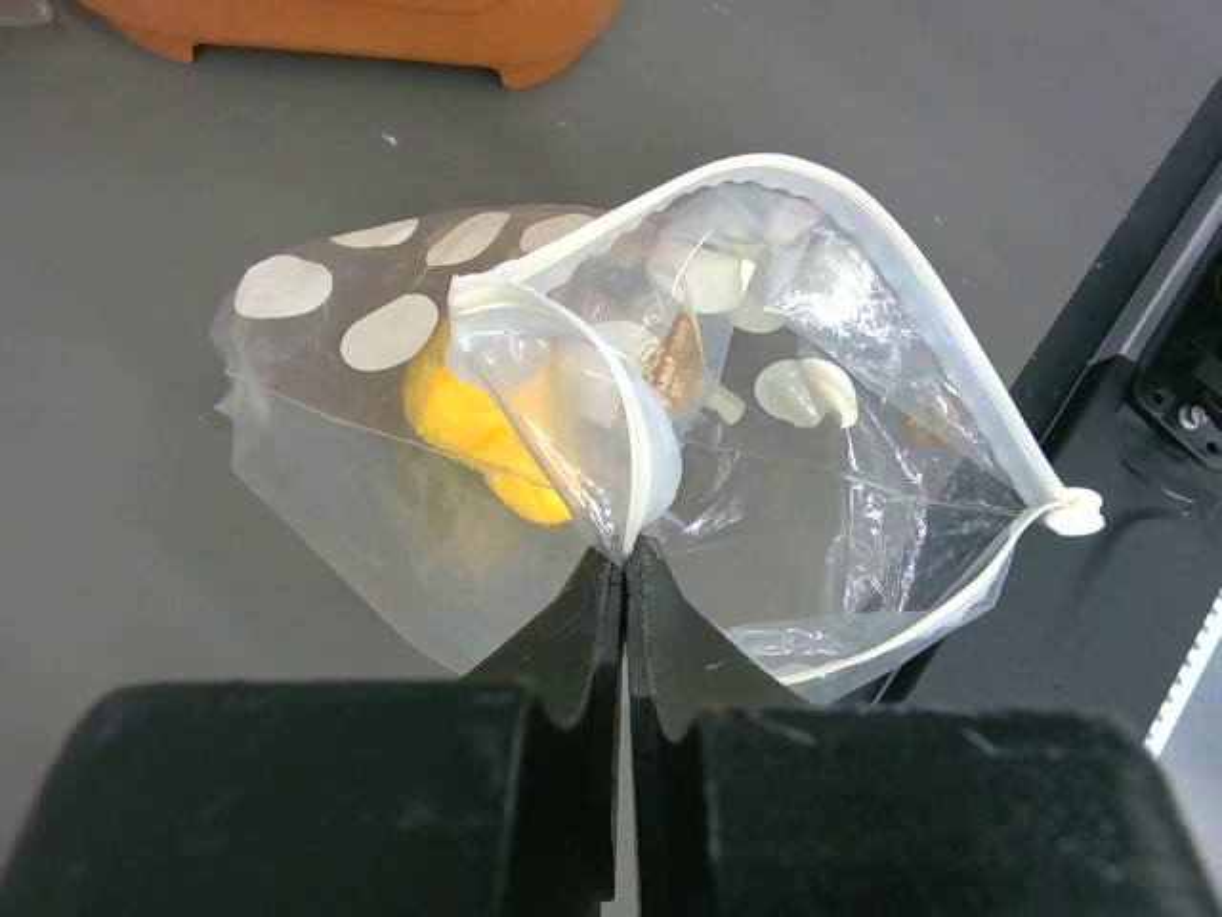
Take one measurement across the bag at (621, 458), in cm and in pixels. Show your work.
Actual size ≈ 26.1 cm
Endpoints: (289, 522), (1003, 386)
Size in the image = √((1003 − 289)² + (522 − 386)²) = 727 px
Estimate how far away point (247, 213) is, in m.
0.31
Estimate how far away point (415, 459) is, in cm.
29.1
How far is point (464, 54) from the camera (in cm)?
30.5
